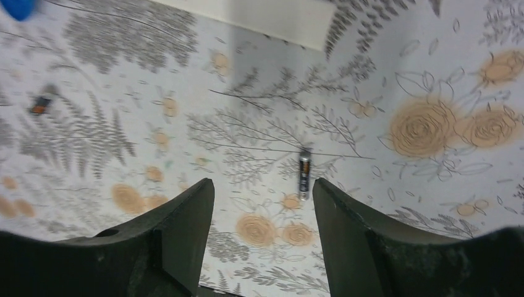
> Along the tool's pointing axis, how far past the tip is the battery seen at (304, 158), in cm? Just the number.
5.5
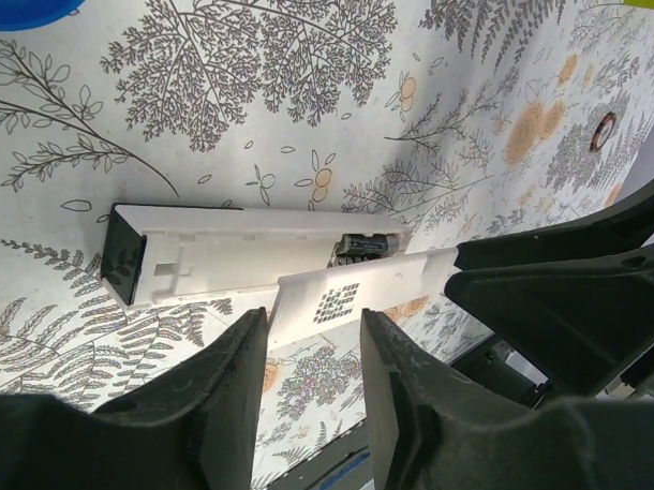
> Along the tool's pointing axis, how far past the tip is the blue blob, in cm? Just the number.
2.1
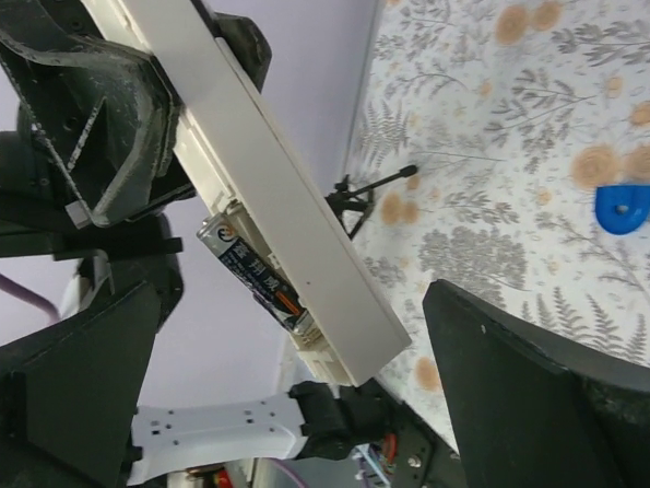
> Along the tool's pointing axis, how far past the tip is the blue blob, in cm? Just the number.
17.2
